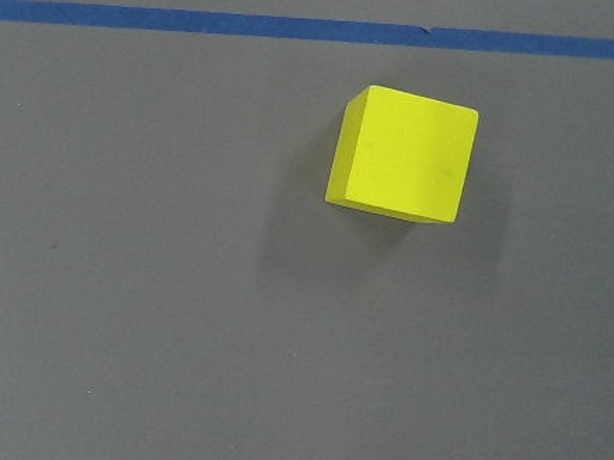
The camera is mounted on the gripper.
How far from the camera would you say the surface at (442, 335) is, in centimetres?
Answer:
33.4 centimetres
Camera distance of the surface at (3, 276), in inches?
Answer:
11.9 inches
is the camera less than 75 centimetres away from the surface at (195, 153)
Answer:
yes
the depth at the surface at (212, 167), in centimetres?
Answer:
31.4 centimetres
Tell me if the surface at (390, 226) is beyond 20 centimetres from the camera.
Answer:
yes
